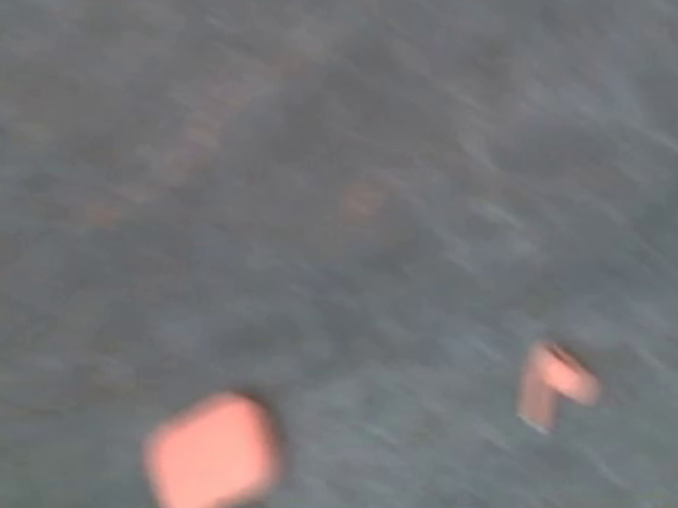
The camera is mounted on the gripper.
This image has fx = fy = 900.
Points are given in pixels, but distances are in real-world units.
How far would I have to move to get from pixel (168,357) to pixel (270,313) in a straight line? approximately 62 mm
How far away from the viewer does pixel (394,180) sit? approximately 432 mm
Tell me the distance between pixel (660,10) and pixel (426,341). approximately 180 mm
Estimate the distance between the camera and pixel (660,10). approximately 396 mm
Between pixel (207,219) and pixel (426,341), which is at greater depth? pixel (207,219)
What is the depth value of pixel (270,313)? approximately 441 mm
how far away is pixel (394,180) from pixel (297,299) approximately 74 mm
Estimate the distance between the camera and pixel (297,299). approximately 436 mm
